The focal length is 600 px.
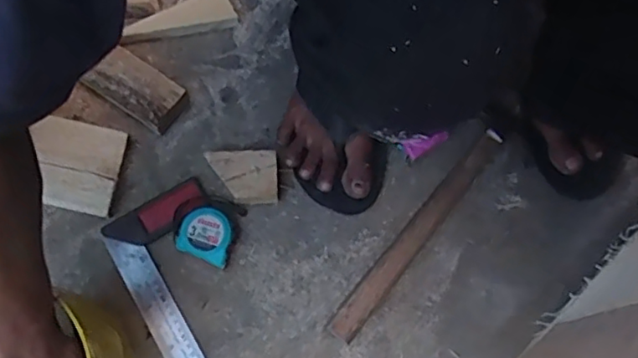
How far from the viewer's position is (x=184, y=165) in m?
0.694

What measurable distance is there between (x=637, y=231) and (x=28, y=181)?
0.609m

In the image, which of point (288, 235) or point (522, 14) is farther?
point (288, 235)

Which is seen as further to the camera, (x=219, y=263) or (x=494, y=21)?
(x=219, y=263)

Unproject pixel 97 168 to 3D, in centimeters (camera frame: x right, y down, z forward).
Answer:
(-24.9, -1.2, 67.1)

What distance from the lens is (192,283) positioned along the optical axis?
0.654m

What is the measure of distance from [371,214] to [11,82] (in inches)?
17.21

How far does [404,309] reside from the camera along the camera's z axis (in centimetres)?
65.2

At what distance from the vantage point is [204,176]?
27.25 inches

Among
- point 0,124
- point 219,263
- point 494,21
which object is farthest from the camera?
point 219,263

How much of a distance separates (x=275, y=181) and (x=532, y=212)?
0.297 metres

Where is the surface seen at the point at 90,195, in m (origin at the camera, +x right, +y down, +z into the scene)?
(-0.255, 0.018, 0.667)

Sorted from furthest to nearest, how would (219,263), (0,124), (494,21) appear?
(219,263) > (0,124) > (494,21)

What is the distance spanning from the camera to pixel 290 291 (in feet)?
2.156

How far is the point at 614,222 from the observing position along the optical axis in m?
0.673

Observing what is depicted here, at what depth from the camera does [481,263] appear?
0.668m

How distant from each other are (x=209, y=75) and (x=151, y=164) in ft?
0.422

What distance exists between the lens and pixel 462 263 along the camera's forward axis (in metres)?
0.668

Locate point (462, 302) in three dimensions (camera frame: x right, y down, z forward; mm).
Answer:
(158, 136, 655)

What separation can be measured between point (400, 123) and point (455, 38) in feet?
0.184

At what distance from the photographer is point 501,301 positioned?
654 mm

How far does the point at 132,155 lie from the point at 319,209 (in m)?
0.227
